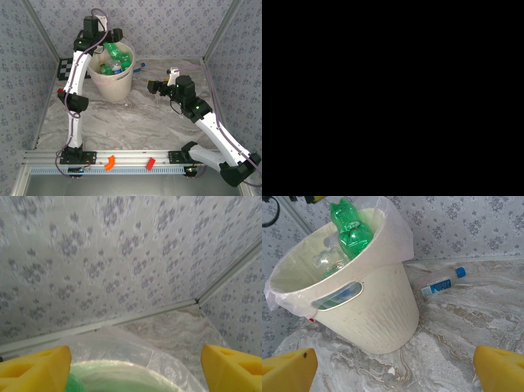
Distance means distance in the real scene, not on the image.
How far would I have to move to get from pixel column 232, row 265 to pixel column 109, row 212 in a straight line?

61.2cm.

Roughly how far is pixel column 68, row 248 from pixel column 157, row 288 in the actual scene?

33.9cm.

which one is more distant pixel column 243, row 233 or pixel column 33, row 239

Pixel column 243, row 233.

What is the depth value of pixel column 226, row 252?

55.6cm.

From pixel column 226, row 252, how far is pixel column 33, row 239?

57.5cm.

